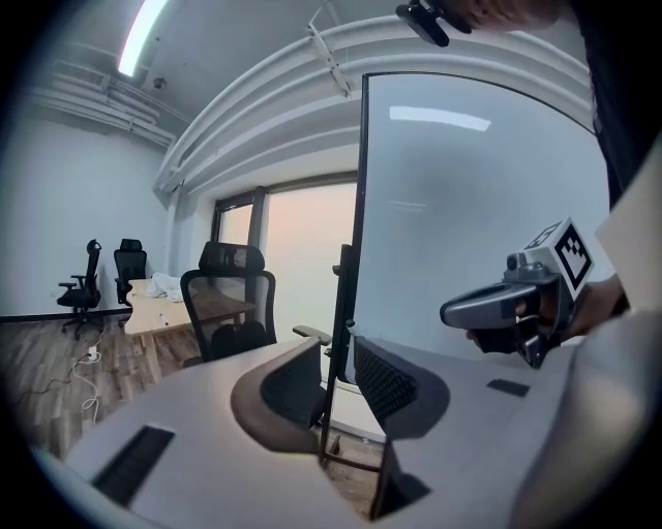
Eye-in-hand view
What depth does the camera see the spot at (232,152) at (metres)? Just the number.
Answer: 1.101
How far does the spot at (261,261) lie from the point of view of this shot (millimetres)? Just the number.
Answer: 883
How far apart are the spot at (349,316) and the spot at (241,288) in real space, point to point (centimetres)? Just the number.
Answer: 71.5
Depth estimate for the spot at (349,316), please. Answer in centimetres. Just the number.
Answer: 32.2
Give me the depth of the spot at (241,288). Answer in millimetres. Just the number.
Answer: 785
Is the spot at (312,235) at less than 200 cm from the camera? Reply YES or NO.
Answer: YES
